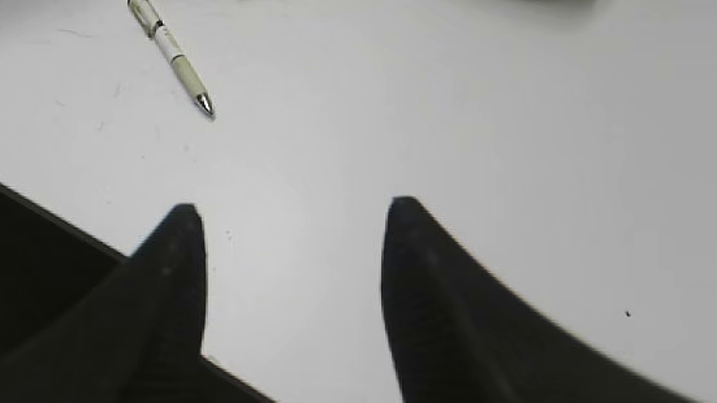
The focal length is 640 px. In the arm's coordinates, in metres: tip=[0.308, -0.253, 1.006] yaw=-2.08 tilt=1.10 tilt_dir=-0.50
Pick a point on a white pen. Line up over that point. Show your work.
White pen: at (172, 48)
Where the gripper would land: below the picture
Gap right in the picture ≈ -0.086 m
Gap up in the picture ≈ 0.266 m
Picture right, in the arm's axes = (cos(yaw), sin(yaw)) = (cos(-2.08), sin(-2.08)) = (-0.487, -0.873)
Picture up, in the arm's axes = (-sin(yaw), cos(yaw)) = (0.873, -0.487)
Move = gap right × picture right + gap up × picture up = -0.086 × (-0.487, -0.873) + 0.266 × (0.873, -0.487) = (0.274, -0.054) m
New position = tip + move = (0.308, -0.253) + (0.274, -0.054) = (0.582, -0.307) m
Distance to move = √(0.274² + (-0.054)²) = 0.279 m
Lined up before the move (within 0.02 m)? 0.279 ≥ 0.02, so no
